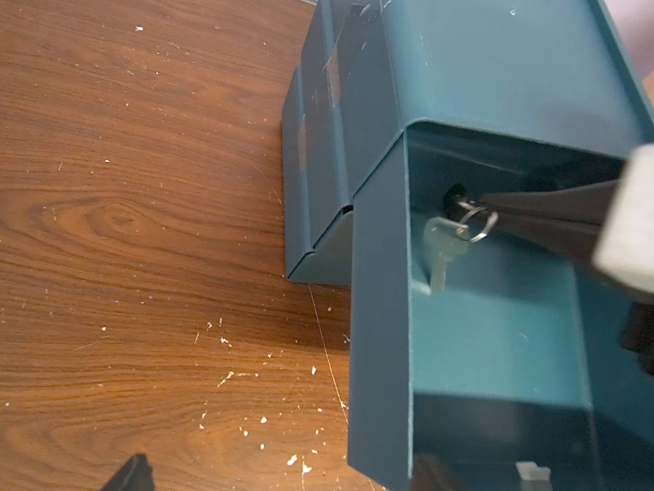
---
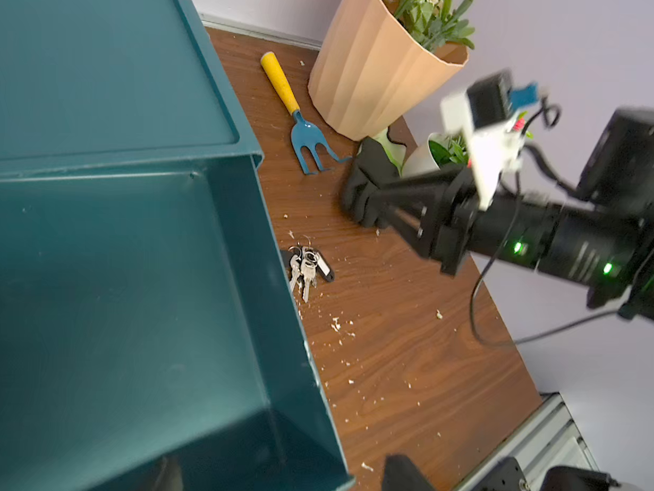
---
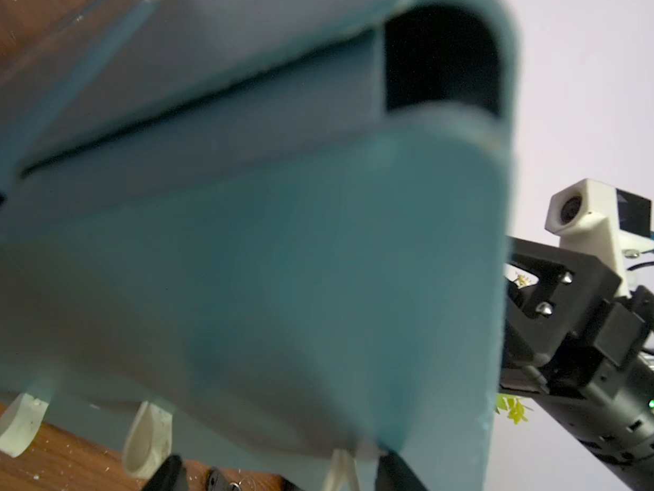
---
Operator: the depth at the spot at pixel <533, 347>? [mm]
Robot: 188mm, roughly.
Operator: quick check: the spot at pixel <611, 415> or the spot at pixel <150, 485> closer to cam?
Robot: The spot at pixel <150, 485> is nearer.
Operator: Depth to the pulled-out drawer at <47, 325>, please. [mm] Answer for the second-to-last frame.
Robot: About 163mm from the camera.
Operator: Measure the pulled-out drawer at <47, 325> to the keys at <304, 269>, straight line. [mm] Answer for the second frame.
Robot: Around 322mm.
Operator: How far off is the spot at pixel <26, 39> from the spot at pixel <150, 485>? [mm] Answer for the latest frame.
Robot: 268mm or so.
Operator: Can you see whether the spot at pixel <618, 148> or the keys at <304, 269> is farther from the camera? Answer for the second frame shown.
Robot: The keys at <304, 269> lies farther out.
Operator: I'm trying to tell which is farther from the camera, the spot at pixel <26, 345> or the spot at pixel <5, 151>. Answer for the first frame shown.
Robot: The spot at pixel <5, 151>, by depth.
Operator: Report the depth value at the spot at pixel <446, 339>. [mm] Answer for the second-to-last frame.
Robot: Close to 583mm.
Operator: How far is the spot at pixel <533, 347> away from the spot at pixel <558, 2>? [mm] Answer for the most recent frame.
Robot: Best guess: 380mm.
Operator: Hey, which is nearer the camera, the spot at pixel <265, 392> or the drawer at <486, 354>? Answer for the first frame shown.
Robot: The drawer at <486, 354>.
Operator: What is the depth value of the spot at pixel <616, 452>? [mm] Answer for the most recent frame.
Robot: Maybe 206mm.
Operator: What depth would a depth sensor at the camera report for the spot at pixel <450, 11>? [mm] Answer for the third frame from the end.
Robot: Roughly 223mm.
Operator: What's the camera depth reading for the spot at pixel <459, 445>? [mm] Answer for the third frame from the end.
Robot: The camera is 216mm from the spot at pixel <459, 445>.
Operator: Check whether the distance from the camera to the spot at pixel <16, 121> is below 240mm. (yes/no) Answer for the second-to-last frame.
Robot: Yes.
